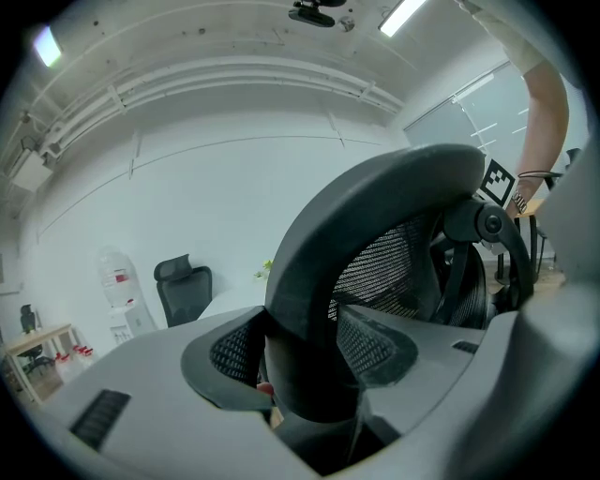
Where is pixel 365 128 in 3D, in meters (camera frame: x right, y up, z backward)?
(1.195, 2.016, -2.138)

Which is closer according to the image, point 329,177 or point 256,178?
point 256,178

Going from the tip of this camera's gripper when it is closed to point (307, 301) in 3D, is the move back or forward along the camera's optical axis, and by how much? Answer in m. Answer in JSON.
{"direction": "back", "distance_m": 0.019}

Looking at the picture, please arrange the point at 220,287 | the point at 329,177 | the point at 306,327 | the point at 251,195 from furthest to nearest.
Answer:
the point at 329,177 → the point at 251,195 → the point at 220,287 → the point at 306,327

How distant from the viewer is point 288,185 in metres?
1.50

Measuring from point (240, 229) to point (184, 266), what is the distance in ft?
1.93

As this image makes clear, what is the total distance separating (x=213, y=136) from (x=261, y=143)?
22.94 inches

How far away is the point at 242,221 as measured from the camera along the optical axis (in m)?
1.30

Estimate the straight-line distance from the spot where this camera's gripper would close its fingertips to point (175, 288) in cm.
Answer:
142.2

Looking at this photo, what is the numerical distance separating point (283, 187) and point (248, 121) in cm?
105.2

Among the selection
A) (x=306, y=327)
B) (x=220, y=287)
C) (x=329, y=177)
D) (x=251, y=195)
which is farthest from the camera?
(x=329, y=177)

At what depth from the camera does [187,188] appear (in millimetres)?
1159

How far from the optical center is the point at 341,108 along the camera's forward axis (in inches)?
80.87

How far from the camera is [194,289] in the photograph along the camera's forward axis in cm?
98.4

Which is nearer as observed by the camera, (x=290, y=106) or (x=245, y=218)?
(x=245, y=218)

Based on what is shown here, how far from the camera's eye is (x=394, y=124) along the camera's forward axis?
2.23 m

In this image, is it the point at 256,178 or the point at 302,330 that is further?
the point at 256,178

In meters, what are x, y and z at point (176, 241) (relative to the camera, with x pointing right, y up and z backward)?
(-1.158, -0.041, -1.080)

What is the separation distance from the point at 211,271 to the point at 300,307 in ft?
4.05

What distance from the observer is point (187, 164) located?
1173mm

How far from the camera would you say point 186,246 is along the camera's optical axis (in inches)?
43.50

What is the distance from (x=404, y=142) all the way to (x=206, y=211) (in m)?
3.60

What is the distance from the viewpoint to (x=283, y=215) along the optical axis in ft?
4.72

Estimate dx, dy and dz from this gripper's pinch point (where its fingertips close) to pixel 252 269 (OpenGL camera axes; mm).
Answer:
(-459, -251, -1162)

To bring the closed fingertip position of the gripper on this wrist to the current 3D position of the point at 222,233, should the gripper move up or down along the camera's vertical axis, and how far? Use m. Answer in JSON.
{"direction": "up", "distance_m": 0.082}

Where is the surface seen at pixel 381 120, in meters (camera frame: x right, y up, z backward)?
(1.813, 2.642, -2.424)

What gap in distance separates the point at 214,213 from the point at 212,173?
0.43 meters
